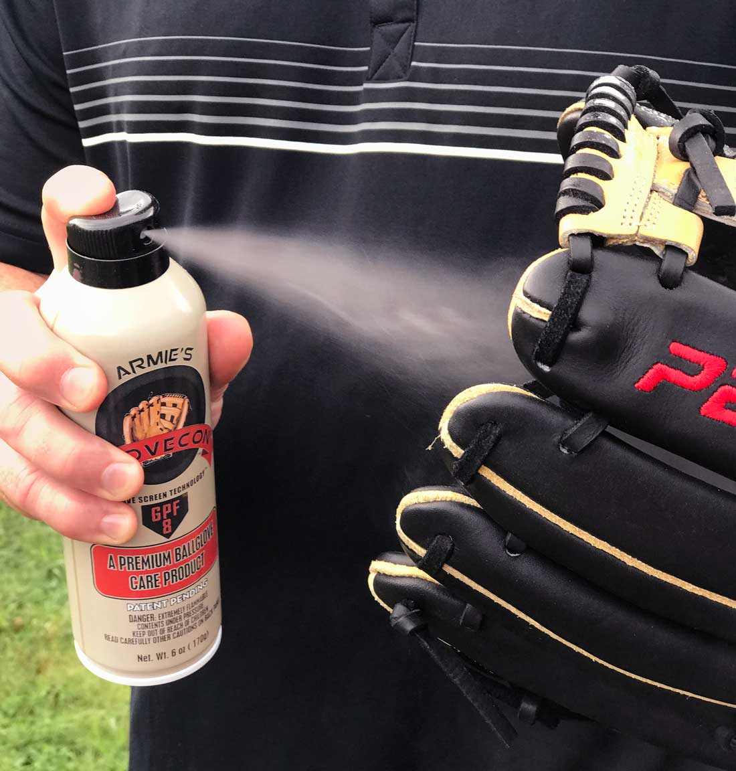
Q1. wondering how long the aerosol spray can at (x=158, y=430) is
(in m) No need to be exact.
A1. It comes to about 0.18 m.

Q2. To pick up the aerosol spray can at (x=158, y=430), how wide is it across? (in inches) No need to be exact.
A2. Best guess: 2 in.

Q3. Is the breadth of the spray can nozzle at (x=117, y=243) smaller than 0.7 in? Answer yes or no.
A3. No

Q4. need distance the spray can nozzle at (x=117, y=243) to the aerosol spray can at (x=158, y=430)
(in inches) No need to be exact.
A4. It comes to 3 in.

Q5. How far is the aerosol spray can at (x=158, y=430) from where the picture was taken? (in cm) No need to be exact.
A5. It's roughly 50 cm from the lens.

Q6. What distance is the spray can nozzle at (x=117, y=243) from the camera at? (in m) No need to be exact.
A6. Maybe 0.48 m.

